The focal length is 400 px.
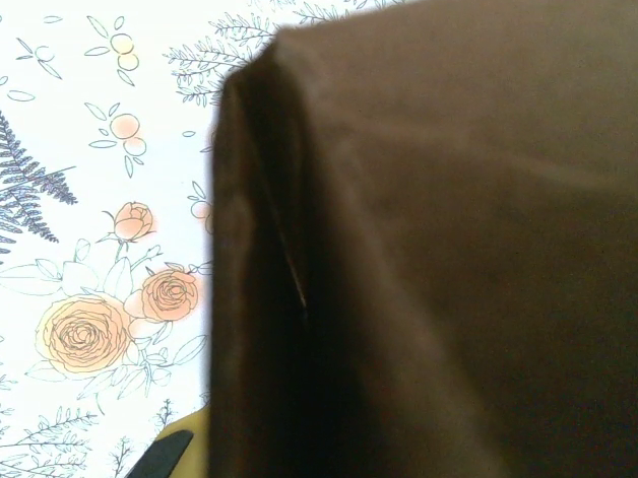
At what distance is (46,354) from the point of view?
0.180m

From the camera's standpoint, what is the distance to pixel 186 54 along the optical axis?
19.0 cm

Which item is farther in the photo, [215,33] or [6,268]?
[215,33]

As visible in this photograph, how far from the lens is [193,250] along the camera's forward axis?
0.199 metres

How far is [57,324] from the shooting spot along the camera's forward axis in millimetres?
180

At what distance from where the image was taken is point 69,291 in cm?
18.1

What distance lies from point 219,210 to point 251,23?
3.78 inches

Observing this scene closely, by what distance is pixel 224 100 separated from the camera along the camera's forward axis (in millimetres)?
197

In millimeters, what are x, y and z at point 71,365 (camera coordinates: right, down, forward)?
(-116, 60, 184)

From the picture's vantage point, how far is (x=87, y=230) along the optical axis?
182mm

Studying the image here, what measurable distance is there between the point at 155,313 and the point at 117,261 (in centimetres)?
3.1

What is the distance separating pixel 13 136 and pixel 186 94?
7.5 centimetres

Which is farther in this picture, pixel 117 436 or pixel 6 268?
pixel 117 436

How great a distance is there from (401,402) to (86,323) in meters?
0.168

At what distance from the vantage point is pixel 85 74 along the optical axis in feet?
0.576

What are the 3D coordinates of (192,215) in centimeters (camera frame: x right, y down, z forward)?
(-6.3, -1.2, 19.7)

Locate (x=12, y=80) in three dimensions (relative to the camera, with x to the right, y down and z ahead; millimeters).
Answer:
(-130, -67, 167)

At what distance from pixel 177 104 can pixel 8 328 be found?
127 millimetres

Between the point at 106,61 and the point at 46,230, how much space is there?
81 mm

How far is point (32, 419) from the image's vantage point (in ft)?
0.592
